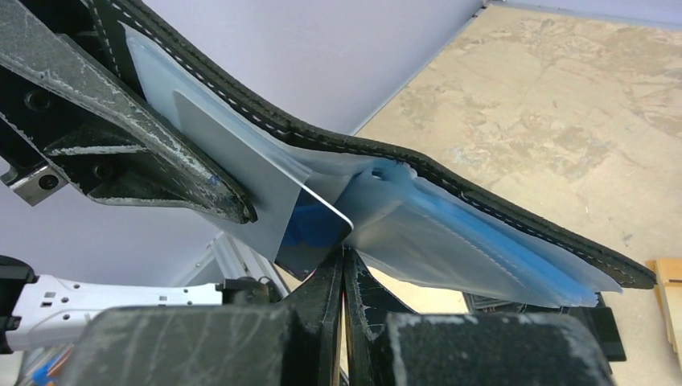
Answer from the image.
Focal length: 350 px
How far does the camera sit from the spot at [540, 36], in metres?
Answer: Approximately 0.634 m
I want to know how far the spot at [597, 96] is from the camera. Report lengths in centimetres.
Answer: Approximately 52.1 cm
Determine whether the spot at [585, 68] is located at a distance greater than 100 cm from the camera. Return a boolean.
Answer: False
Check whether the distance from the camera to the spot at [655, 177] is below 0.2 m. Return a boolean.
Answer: False
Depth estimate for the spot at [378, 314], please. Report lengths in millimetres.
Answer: Approximately 78 mm
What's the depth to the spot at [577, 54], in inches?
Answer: Approximately 22.7 in
